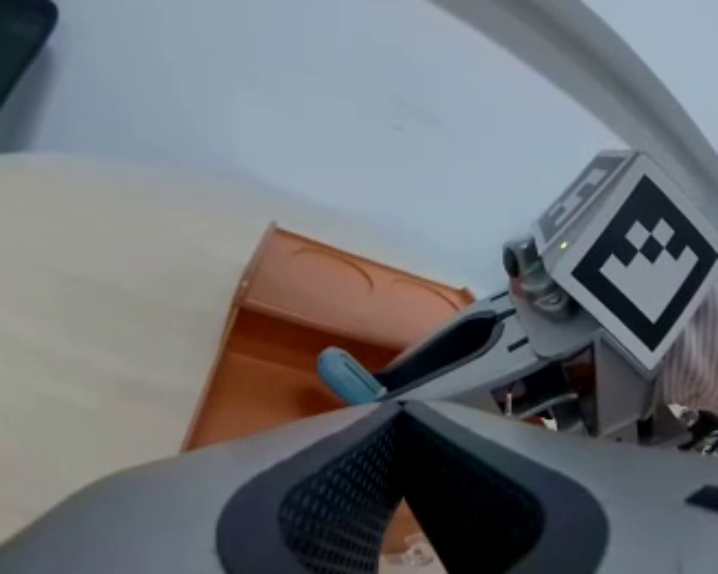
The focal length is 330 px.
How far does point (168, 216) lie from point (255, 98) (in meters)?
0.412

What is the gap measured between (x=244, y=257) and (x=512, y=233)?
0.769 metres

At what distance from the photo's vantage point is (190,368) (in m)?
0.248

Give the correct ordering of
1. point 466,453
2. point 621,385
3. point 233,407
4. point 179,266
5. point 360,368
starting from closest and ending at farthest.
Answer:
point 466,453 → point 621,385 → point 360,368 → point 233,407 → point 179,266

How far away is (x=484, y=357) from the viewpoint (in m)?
0.156

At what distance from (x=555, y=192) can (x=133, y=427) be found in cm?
104.4

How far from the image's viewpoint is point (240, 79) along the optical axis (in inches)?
25.63

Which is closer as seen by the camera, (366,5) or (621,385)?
(621,385)

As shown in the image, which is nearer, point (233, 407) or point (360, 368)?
point (360, 368)

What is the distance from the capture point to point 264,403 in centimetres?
23.5

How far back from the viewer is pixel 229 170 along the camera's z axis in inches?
29.40

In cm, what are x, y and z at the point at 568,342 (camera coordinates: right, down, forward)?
(8.5, 2.5, 11.9)

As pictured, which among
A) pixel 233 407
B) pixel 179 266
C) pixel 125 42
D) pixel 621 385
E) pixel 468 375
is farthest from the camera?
pixel 125 42

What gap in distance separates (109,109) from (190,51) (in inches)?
10.07

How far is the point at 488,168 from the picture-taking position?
0.795m

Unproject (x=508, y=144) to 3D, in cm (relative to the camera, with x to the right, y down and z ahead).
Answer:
(39.8, -38.0, 76.7)

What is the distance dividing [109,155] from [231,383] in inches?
32.11

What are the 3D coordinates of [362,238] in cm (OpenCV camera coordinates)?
(0.6, -10.8, 71.9)

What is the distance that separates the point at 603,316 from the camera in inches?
4.16

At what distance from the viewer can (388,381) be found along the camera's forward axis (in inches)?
8.20

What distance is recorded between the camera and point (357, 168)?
771mm

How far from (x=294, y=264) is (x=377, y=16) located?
68.4 cm

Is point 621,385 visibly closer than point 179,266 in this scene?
Yes
